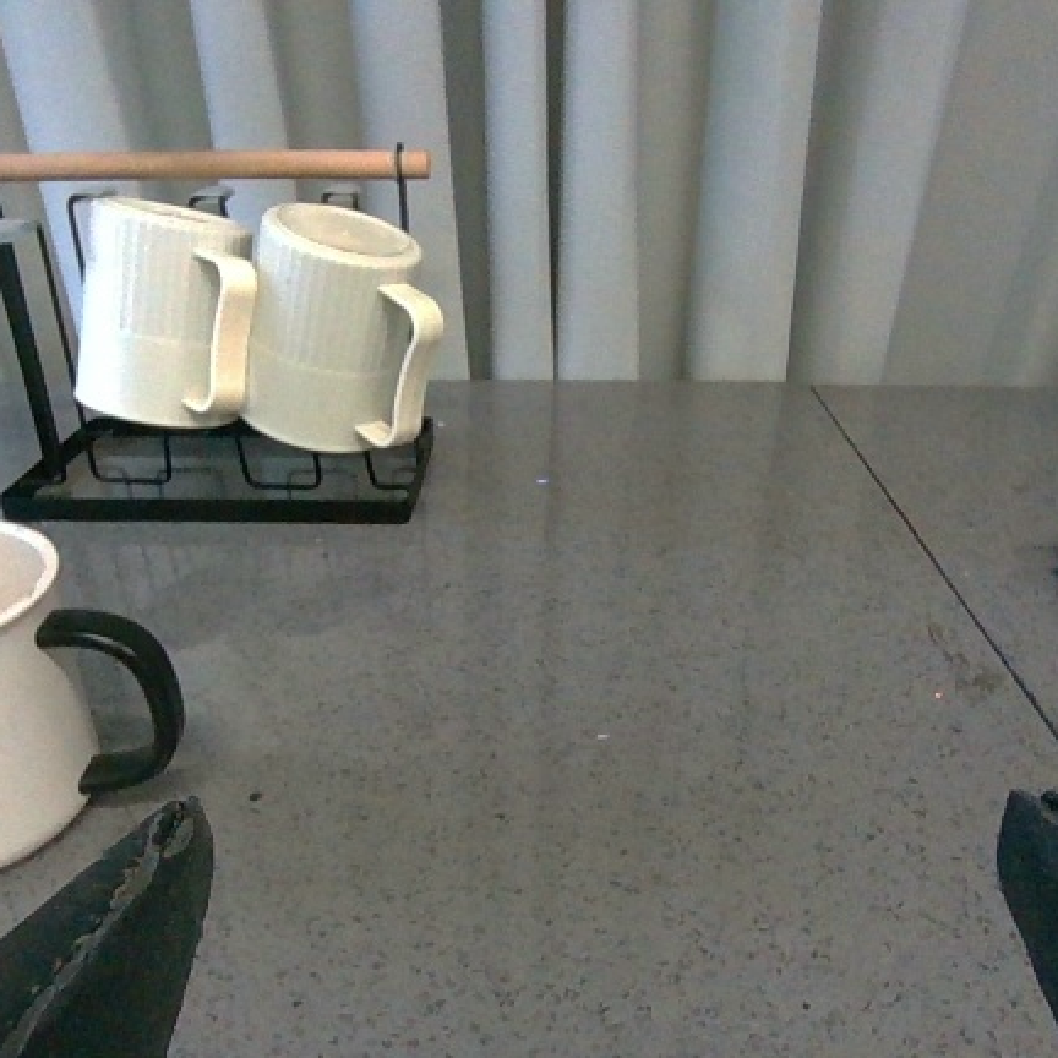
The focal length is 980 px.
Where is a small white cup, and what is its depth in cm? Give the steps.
Pixel: (170, 280)
Opposite edges: (156, 424), (175, 207)
Size in pixels = √((175 - 156)² + (424 - 207)²) = 218 px
True size ≈ 9.5 cm
Distance from the camera = focal length × true size / size in pixels = 980 × 9.5 / 218 = 42.7 cm
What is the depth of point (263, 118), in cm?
60.9
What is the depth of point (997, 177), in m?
0.63
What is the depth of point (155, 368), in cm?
43.6
